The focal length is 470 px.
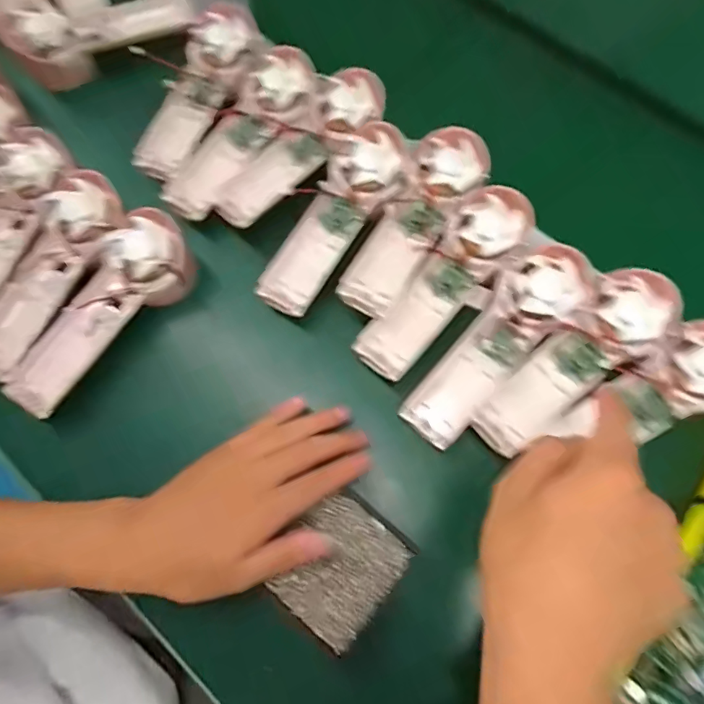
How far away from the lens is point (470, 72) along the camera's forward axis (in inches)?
27.63

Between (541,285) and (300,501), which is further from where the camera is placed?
(541,285)

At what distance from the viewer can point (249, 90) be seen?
0.423 metres

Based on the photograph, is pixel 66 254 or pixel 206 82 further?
pixel 206 82

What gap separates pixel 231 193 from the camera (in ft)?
1.307

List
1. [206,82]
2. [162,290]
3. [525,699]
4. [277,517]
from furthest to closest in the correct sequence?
[206,82] → [162,290] → [277,517] → [525,699]

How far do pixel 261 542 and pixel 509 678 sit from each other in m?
0.161

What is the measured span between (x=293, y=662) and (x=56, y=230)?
37.4 cm

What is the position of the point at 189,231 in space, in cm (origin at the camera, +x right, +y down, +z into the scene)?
(-13.7, -10.1, 39.5)

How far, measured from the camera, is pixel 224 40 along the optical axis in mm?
426

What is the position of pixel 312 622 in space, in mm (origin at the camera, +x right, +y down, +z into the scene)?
(-26, 178, 310)

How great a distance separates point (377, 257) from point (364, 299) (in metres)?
0.040

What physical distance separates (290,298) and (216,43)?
257 mm

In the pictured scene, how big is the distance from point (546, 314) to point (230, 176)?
0.286 meters

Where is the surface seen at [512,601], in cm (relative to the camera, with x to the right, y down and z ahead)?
(6.9, 10.8, 20.4)

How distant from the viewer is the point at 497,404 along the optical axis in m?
0.351

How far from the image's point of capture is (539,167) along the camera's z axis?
2.690ft

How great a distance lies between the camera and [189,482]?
31.5cm

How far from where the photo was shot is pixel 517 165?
2.717 ft

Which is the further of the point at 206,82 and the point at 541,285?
the point at 206,82

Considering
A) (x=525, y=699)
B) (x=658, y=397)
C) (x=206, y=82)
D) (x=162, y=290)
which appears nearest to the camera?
(x=525, y=699)

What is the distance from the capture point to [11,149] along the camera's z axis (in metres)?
0.388

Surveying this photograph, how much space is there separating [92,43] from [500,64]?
0.545 m
